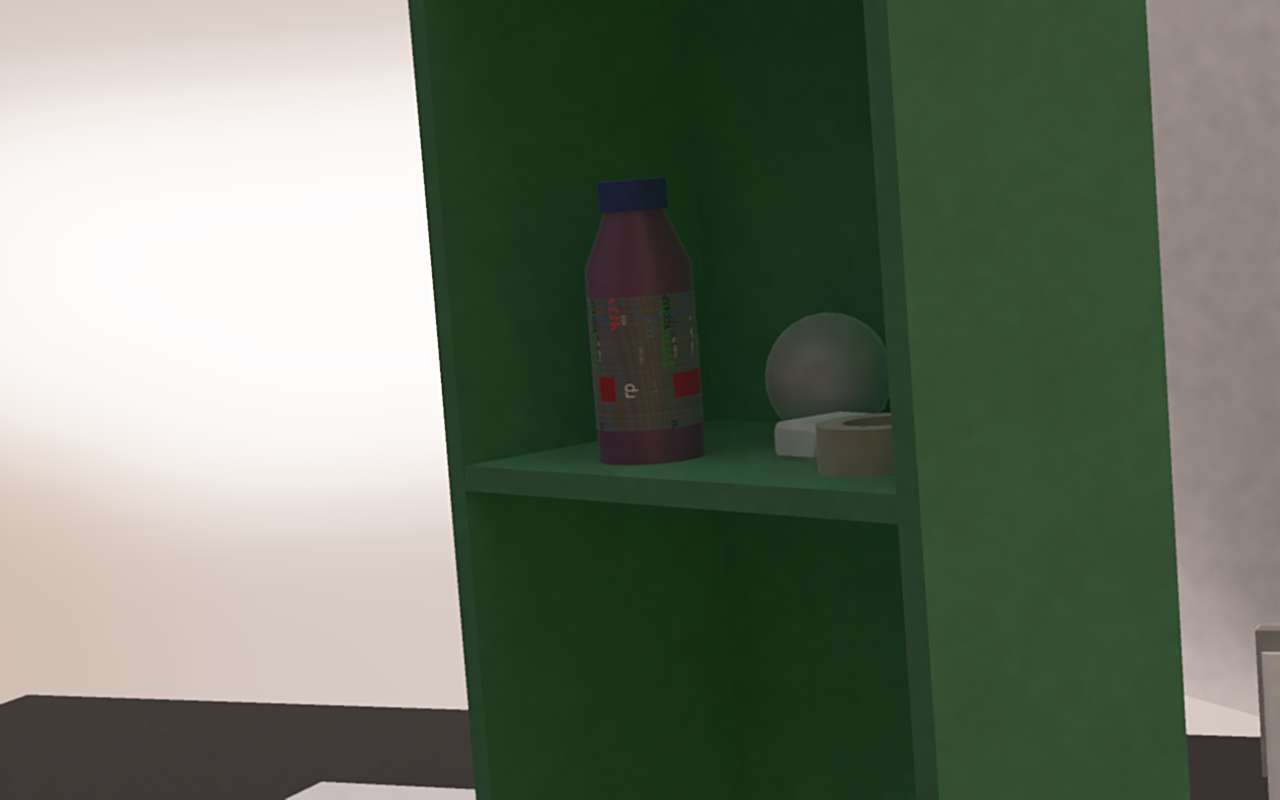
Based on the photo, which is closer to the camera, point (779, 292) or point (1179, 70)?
point (779, 292)

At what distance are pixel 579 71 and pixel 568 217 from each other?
0.226 ft

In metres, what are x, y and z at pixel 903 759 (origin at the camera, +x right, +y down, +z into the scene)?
(0.124, 0.169, 1.173)

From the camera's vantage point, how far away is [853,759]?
47.11 inches

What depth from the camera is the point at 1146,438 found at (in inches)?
40.55

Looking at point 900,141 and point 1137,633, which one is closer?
point 900,141

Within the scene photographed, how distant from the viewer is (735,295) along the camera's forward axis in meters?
1.215

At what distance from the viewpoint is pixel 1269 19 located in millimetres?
5568

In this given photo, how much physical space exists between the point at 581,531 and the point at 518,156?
17.9cm

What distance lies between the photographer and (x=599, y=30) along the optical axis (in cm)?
117.9

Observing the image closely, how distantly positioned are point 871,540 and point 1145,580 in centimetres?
17.1

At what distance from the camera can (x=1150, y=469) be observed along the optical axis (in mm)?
1032

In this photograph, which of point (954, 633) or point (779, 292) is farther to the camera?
point (779, 292)

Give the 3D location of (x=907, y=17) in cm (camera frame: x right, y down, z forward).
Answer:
(9.9, -14.1, 92.2)

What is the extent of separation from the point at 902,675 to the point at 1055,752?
0.179 m

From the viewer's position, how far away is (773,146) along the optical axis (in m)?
1.184

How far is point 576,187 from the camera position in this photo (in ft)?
3.841
